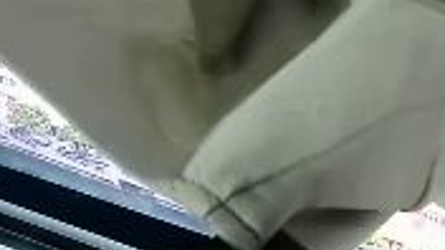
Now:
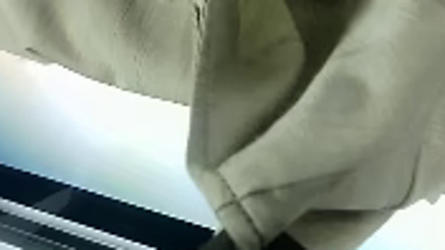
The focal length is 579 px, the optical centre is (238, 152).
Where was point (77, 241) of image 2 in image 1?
[63, 241]
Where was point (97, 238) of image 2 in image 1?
[82, 238]
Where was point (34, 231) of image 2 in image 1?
[20, 231]
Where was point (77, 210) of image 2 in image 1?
[64, 210]
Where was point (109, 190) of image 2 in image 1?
[97, 190]
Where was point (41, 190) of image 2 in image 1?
[29, 191]
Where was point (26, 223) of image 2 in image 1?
[13, 223]
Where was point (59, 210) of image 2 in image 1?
[46, 211]
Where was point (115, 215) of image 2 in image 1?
[101, 215]
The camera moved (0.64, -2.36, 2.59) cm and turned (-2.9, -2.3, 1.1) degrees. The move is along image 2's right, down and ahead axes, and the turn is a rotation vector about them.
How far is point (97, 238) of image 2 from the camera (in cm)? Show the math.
Same point in image 1: (82, 238)
Lens distortion: small
Corrected for the turn = (82, 238) rotated by (2.9, 2.3, -1.1) degrees = (109, 210)
Disparity in y = 210 − 238 = -28 px
Pixels from centre = 210 − 152 = 58 px
Depth = (focal length × move down − pixels from centre × move ahead) / disparity = (579 × (-2.36) − 58 × 2.59) / (-28) = (-1366.44 − 150.22) / (-28) = -1516.66 / (-28) = 54.2 cm
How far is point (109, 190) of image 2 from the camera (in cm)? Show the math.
Same point in image 1: (97, 190)
Lens distortion: small
Corrected for the turn = (97, 190) rotated by (2.9, 2.3, -1.1) degrees = (122, 163)
Disparity in y = 163 − 190 = -27 px
Pixels from centre = 163 − 152 = 11 px
Depth = (focal length × move down − pixels from centre × move ahead) / disparity = (579 × (-2.36) − 11 × 2.59) / (-27) = (-1366.44 − 28.49) / (-27) = -1394.93 / (-27) = 51.7 cm
